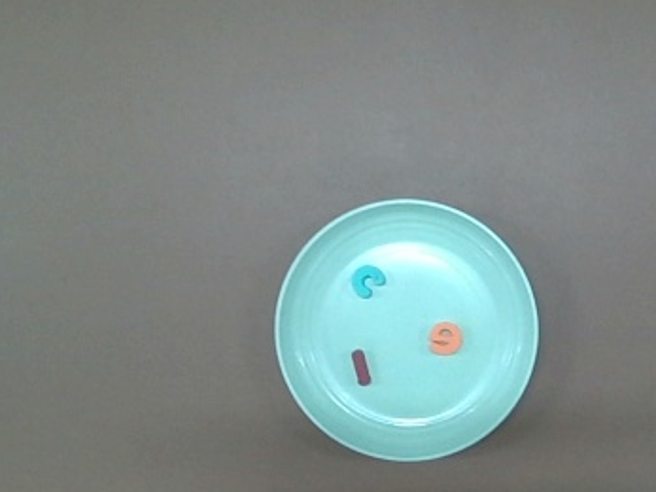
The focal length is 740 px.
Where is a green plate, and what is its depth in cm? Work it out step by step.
Location: (466, 267)
Edge pixels: (275, 331), (539, 331)
Apparent size = 539 - 275 = 264 px
Actual size: about 19.9 cm
Distance = focal length * actual size / apparent size = 740 * 19.9 / 264 = 55.8 cm
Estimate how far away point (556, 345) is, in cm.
57.2
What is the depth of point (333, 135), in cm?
56.2
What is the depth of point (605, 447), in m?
0.578
